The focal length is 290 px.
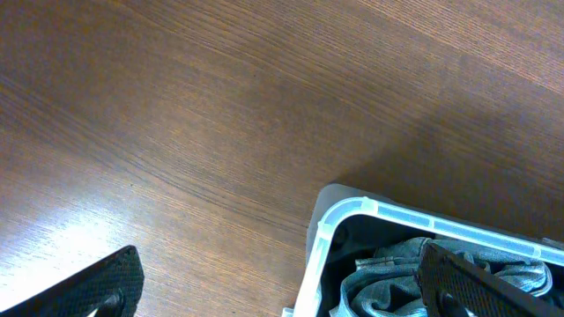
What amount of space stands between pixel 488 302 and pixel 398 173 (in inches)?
11.16

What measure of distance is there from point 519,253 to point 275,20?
300 millimetres

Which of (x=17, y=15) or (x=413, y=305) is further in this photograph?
(x=17, y=15)

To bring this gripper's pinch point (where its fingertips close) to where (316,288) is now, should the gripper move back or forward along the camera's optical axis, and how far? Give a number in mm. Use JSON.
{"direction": "forward", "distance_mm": 113}

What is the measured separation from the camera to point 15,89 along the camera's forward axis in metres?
0.320

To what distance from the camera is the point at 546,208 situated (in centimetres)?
33.8

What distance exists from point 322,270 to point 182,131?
0.706ft

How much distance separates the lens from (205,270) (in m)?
0.352

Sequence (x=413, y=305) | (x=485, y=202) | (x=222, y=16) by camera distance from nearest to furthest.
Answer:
(x=413, y=305)
(x=222, y=16)
(x=485, y=202)

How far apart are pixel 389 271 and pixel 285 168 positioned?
0.527ft

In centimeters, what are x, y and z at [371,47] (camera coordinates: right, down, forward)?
(9.7, -12.2, 31.2)

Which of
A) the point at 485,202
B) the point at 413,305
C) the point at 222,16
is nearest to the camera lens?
the point at 413,305

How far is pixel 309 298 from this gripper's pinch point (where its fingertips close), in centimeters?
13.5

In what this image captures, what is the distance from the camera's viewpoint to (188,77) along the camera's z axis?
31.8 cm

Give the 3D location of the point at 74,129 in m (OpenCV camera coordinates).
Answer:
(-0.241, -0.035, 0.326)

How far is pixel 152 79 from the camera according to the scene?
0.318m

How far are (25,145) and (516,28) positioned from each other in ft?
1.866

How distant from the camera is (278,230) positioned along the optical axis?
13.53 inches

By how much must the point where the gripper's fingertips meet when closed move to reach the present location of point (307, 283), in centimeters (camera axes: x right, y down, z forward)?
(1.9, 5.7, 11.3)

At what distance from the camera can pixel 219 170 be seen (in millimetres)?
333

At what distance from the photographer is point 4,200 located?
340 millimetres

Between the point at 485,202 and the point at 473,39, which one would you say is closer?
the point at 473,39

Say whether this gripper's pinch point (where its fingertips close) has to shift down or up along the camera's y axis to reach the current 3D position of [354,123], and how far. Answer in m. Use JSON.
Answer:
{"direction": "up", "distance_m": 0.074}

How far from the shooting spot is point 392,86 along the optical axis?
0.319m

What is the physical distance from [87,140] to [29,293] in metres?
0.216

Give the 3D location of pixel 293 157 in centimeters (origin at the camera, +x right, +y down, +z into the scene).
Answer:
(1.2, -0.2, 33.1)
